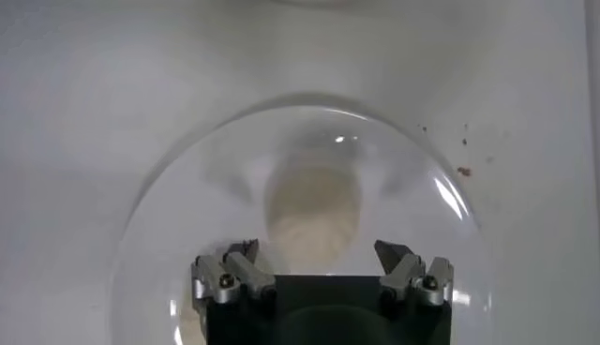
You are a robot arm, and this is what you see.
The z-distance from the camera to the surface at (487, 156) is thirty-one centimetres.
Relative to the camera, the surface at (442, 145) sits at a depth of thirty-one centimetres.
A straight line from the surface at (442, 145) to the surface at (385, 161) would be seven centimetres long.
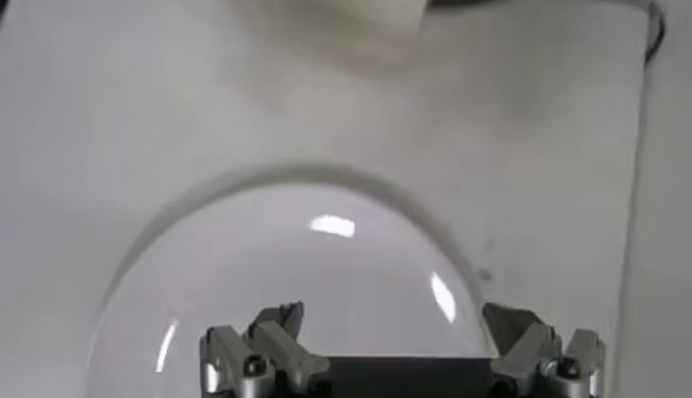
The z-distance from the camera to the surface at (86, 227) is thirty-eight centimetres.
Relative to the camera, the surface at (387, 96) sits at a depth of forty-four centimetres.
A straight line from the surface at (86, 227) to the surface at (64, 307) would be six centimetres long.
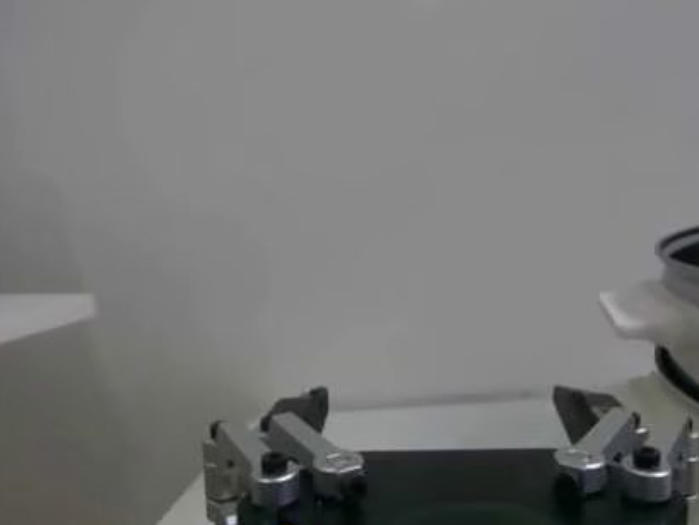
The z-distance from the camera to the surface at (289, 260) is seventy centimetres.
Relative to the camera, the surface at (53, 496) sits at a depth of eighty-three centimetres.
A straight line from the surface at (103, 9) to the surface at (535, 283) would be sixty-one centimetres long.
